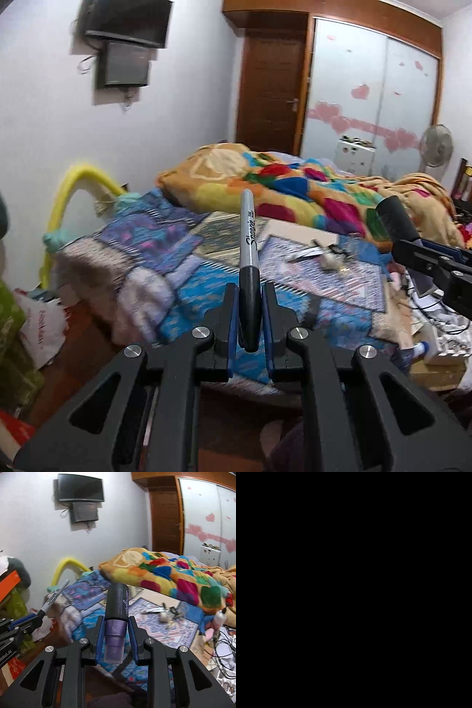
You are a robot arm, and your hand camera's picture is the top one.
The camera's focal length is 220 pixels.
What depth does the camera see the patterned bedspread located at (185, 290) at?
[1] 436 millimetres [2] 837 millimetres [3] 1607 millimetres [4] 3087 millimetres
1
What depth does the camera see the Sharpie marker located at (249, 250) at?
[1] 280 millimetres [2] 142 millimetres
2
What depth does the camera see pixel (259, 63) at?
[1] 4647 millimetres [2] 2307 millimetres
2
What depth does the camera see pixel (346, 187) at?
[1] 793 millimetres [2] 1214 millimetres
1
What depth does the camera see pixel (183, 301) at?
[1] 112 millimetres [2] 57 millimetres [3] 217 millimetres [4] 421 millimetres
4
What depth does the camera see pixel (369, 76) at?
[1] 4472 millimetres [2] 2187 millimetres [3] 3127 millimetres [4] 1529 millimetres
4
